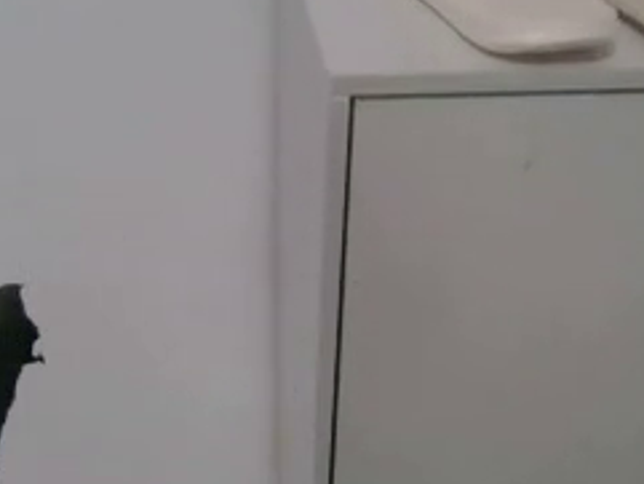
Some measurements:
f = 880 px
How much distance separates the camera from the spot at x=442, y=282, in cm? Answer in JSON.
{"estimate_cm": 37.0}
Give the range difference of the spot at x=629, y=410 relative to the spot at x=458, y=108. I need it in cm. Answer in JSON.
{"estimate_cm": 10.8}
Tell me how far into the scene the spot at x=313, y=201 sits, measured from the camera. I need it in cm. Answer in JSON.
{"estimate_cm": 36.9}
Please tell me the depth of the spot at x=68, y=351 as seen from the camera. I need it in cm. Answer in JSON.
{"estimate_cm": 65.5}
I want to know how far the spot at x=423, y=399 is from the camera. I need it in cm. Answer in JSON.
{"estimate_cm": 40.7}
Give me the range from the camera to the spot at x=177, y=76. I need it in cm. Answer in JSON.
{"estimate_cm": 56.8}
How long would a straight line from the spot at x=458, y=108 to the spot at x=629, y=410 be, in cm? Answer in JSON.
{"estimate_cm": 20.1}
